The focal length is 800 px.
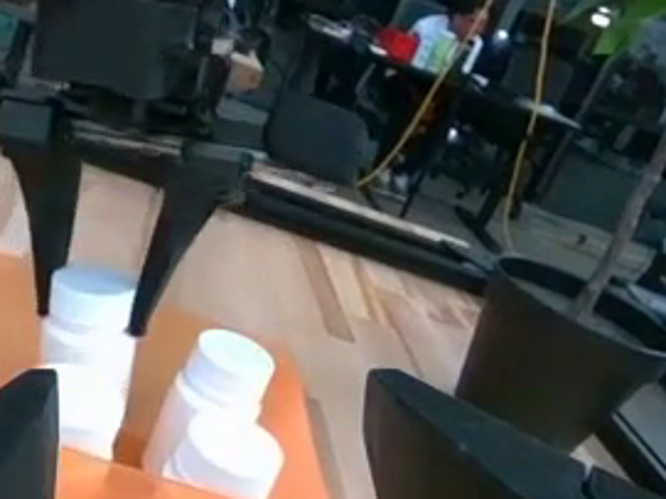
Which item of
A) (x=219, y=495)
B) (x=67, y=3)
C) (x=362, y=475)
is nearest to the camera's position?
(x=219, y=495)

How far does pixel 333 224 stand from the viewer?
792 millimetres

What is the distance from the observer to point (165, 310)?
1.207ft

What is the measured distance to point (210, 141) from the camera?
0.318m

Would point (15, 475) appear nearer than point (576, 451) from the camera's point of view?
Yes

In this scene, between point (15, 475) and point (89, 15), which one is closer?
point (15, 475)

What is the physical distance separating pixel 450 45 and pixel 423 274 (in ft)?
12.400

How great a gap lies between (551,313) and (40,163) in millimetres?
325

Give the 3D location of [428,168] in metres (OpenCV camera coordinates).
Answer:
(0.492, -0.439, 4.609)

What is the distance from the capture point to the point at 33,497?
8.5 centimetres

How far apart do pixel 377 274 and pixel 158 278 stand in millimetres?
463

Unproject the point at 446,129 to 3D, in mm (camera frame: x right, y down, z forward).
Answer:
(573, -642, 4553)

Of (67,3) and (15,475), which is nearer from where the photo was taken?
(15,475)

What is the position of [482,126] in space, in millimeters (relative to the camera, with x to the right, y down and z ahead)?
(766, -654, 4588)

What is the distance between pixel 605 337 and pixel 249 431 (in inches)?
11.06

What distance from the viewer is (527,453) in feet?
0.269

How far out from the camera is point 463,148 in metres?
4.626

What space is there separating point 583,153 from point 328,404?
4519 mm

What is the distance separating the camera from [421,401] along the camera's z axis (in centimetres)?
9.6

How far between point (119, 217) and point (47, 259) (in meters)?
0.315

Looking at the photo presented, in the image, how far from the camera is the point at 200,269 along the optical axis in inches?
23.69

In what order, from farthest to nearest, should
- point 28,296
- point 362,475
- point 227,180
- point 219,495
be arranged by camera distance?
point 362,475
point 28,296
point 227,180
point 219,495

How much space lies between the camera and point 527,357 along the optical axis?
1.740 feet
